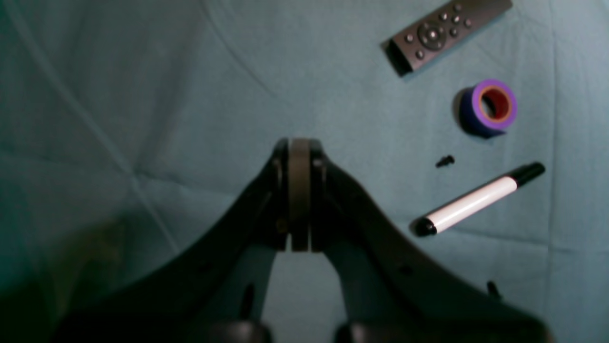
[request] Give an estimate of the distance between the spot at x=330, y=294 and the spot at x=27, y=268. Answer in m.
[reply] Approximately 0.221 metres
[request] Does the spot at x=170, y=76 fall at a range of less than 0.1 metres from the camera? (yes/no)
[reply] No
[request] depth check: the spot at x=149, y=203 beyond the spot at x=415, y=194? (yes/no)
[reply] No
